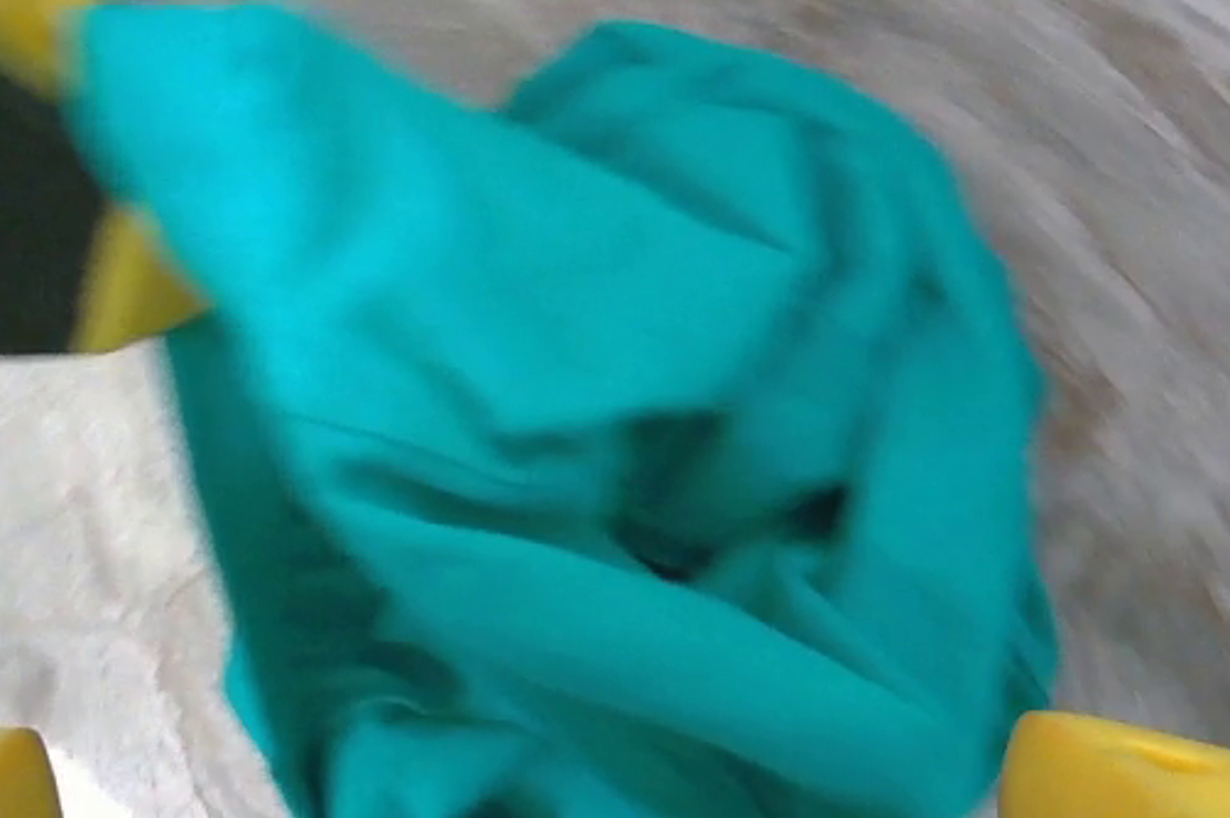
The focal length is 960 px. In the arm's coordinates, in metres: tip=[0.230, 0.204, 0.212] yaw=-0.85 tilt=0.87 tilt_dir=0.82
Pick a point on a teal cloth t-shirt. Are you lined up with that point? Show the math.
Teal cloth t-shirt: pixel (611, 395)
Going straight down, the gripper lands at: (598, 806)
Offset right in the image ≈ 0.010 m
Offset up in the image ≈ 0.050 m
Image right, in the arm's axes = (cos(yaw), sin(yaw)) = (cos(-0.85), sin(-0.85)) = (0.660, -0.751)
Image up, in the arm's axes = (-sin(yaw), cos(yaw)) = (0.751, 0.660)
Move = offset right × image right + offset up × image up = 0.010 × (0.660, -0.751) + 0.050 × (0.751, 0.660) = (0.044, 0.025) m
Goal = tip + move = (0.230, 0.204) + (0.044, 0.025) = (0.274, 0.229) m
Distance to move = √(0.044² + 0.025²) = 0.051 m
Lined up (within 0.02 m)? 0.051 ≥ 0.02, so no
